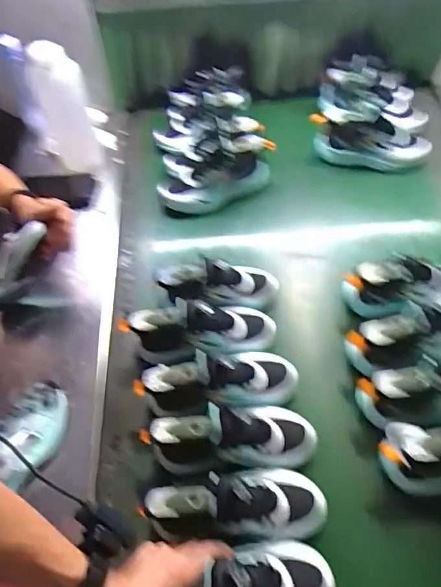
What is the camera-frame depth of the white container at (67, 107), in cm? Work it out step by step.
Opposite edges: (44, 39), (75, 173)
Physical size parallel to the image plane ~ 29.0 cm
Apparent size = sqrt((75 - 44)**2 + (173 - 39)**2) = 138 px
Focal length ~ 460 px
Depth = focal length * physical size / apparent size = 460 * 29.0 / 138 = 96.7 cm
